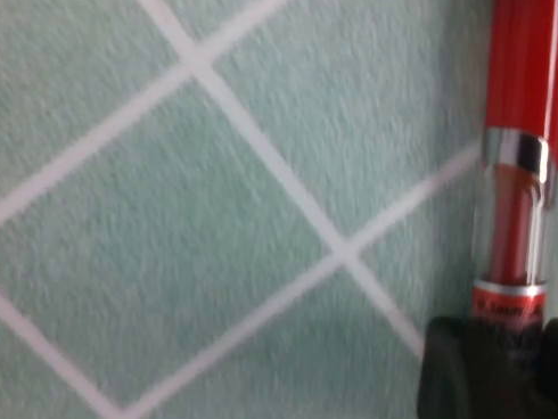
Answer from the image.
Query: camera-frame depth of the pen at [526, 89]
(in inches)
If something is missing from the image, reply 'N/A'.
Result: 4.1 inches
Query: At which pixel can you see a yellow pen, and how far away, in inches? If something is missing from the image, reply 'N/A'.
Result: N/A
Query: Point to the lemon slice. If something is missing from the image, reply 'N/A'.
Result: N/A
